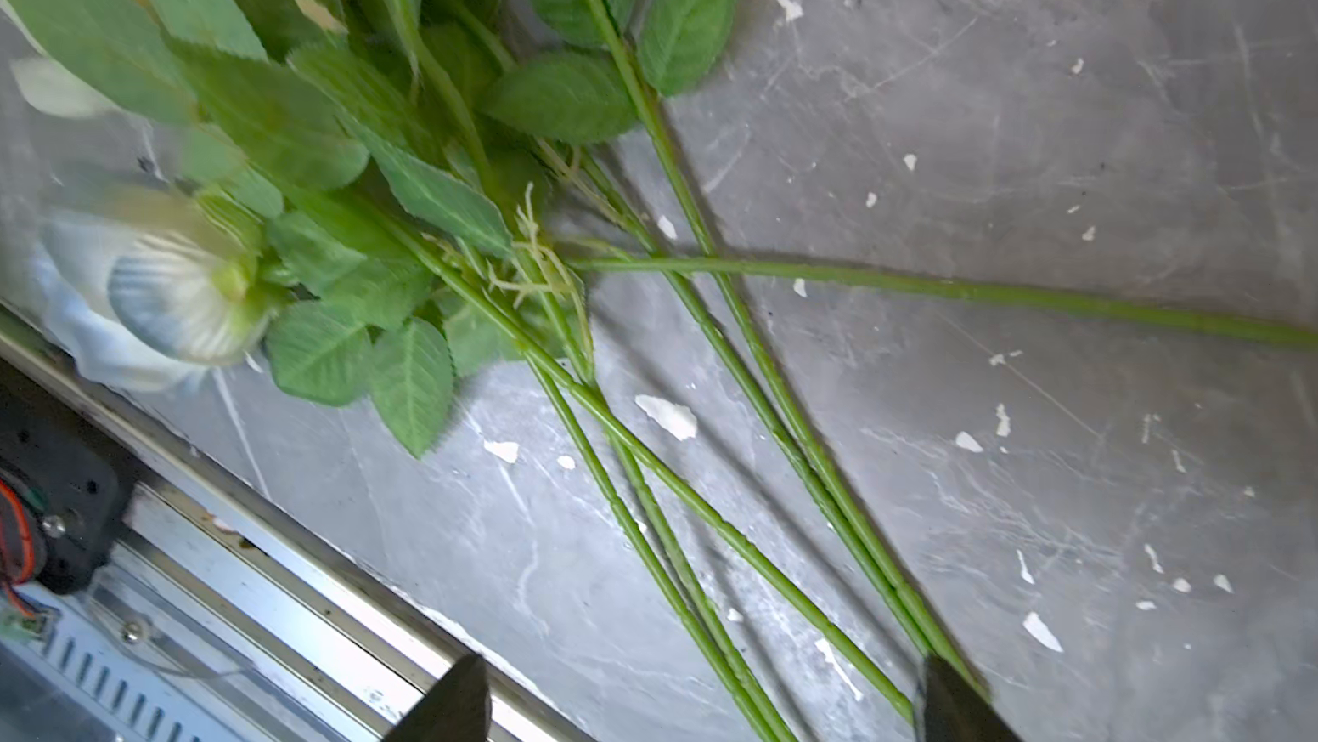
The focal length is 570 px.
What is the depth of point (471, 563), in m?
0.241
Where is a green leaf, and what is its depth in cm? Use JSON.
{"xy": [683, 35], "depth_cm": 19.4}
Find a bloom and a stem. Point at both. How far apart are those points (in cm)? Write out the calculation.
Bloom: pixel (161, 308), depth ~ 19.0 cm
Stem: pixel (1254, 329), depth ~ 19.1 cm
Offset across the image ~ 36.5 cm
Depth offset = 19.1 - 19.0 = 0.1 cm
Straight-line distance = sqrt(offset across the image**2 + depth offset**2) = sqrt(36.5**2 + 0.1**2) = 36.5 cm
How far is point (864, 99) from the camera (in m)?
0.203
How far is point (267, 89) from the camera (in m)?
0.156
